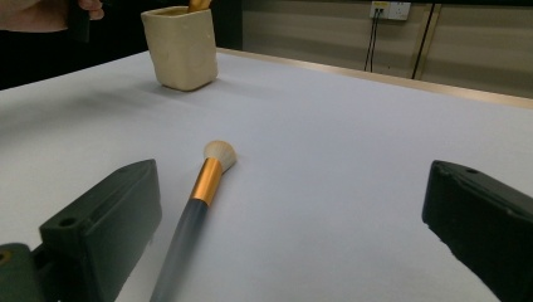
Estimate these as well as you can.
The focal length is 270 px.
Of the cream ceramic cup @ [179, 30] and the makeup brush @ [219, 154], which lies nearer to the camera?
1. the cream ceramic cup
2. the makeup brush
2

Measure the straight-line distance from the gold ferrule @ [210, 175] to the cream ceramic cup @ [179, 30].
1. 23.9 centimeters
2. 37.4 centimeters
1

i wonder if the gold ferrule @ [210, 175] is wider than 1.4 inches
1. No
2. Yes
1

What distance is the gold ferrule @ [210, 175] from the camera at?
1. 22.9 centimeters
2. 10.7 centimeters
1

